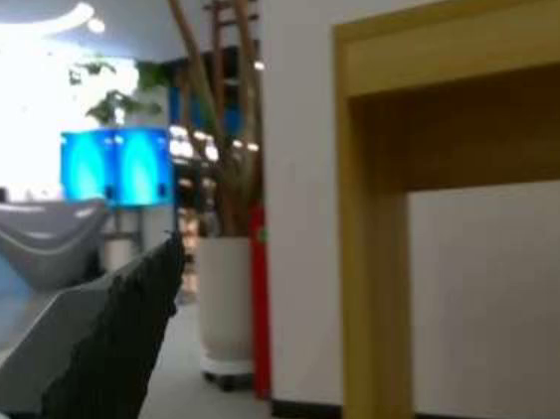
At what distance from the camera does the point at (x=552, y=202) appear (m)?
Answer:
1.20 metres
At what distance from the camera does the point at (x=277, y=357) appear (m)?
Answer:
1.59 metres
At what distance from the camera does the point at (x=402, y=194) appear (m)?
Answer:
1.09 metres
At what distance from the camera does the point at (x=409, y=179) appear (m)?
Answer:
1.11 metres
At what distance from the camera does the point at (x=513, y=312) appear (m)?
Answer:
1.23 metres
